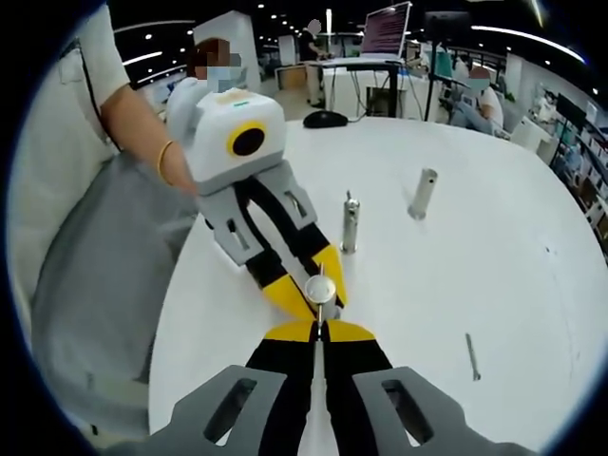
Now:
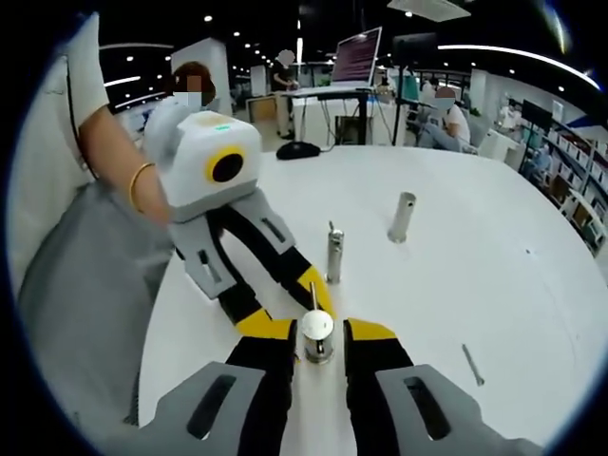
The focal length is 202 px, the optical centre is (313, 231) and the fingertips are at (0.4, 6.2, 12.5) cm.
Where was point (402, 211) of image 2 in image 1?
[423, 187]
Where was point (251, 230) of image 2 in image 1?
[274, 203]
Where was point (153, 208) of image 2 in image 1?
[180, 181]
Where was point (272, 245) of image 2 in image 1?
[292, 220]
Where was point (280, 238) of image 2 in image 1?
[302, 213]
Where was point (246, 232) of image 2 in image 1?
[270, 204]
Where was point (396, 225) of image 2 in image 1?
[416, 201]
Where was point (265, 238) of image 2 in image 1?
[286, 213]
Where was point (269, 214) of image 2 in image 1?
[292, 186]
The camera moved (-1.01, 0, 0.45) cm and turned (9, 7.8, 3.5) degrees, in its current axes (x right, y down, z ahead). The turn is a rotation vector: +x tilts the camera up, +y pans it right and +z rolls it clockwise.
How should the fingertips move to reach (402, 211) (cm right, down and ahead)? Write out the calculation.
Same point in image 1: (423, 187)
Lens distortion: too large to triangulate
Estimated depth ≈ 21.8 cm
Right of the camera ≈ 10.3 cm
Down from the camera ≈ -2.3 cm
Offset = (right, down, depth) - fingertips = (10.3, -2.3, 21.8) - (0.4, 6.2, 12.5) = (9.9, -8.5, 9.3) cm
Is that point where the fingertips would close? no
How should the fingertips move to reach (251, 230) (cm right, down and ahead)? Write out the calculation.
Same point in image 1: (274, 203)
Lens distortion: too large to triangulate
Estimated depth ≈ 15.4 cm
Right of the camera ≈ -4.9 cm
Down from the camera ≈ -0.1 cm
Offset = (right, down, depth) - fingertips = (-4.9, -0.1, 15.4) - (0.4, 6.2, 12.5) = (-5.3, -6.3, 2.9) cm
Is that point where the fingertips would close? no
